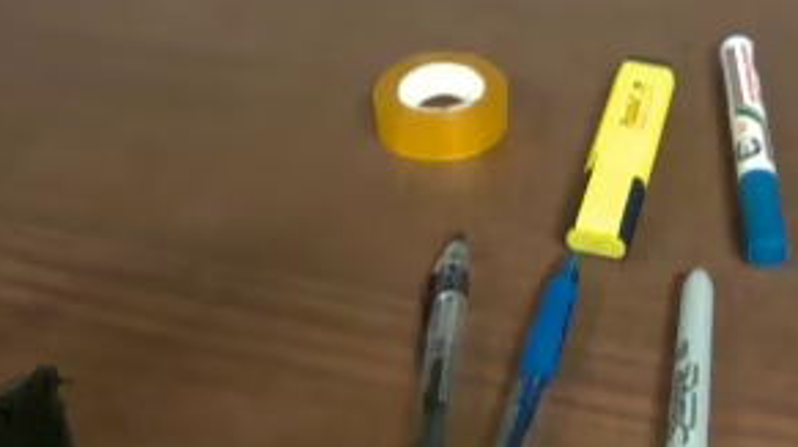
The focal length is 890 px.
1. Is the breadth of the yellow tape roll at (x=442, y=86) smaller than 0.9 inches?
no
2. Which of the black marker at (x=692, y=379) and the blue-capped marker at (x=752, y=146) is at the front, depth-wise?
Should be the black marker.
3. camera to the yellow tape roll at (x=442, y=86) distance pls
It's 15.1 inches away.
